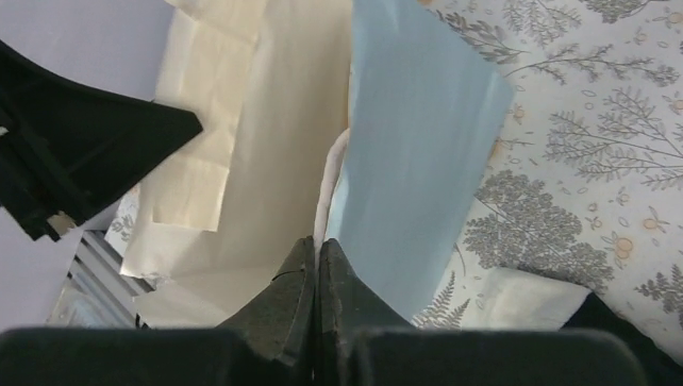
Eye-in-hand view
**Is the camera more than 0.6 meters away from the surface at (245, 212)?
(1) No
(2) Yes**
(1)

**Estimate the distance between the camera and the surface at (440, 321).
(1) 0.13 meters
(2) 0.29 meters
(3) 0.43 meters
(4) 0.20 meters**
(3)

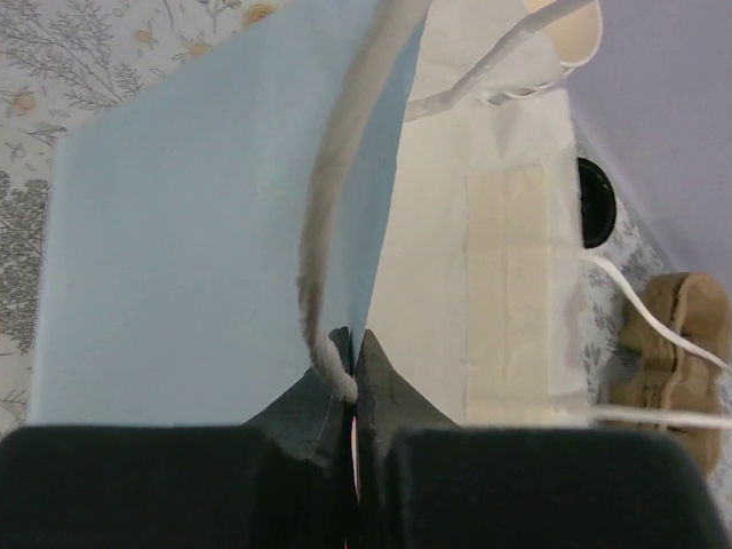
**Is the camera more than 0.5 meters away from the surface at (639, 263)?
(1) Yes
(2) No**
(1)

**Estimate the distance between the camera and the surface at (723, 148).
(1) 0.27 meters
(2) 0.14 meters
(3) 0.52 meters
(4) 1.01 meters**
(3)

